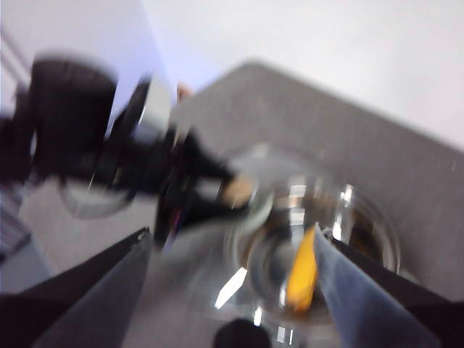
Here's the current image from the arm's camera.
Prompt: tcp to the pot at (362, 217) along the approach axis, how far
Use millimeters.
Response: 319

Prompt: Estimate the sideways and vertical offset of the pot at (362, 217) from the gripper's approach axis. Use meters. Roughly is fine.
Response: right by 0.18, then down by 0.16

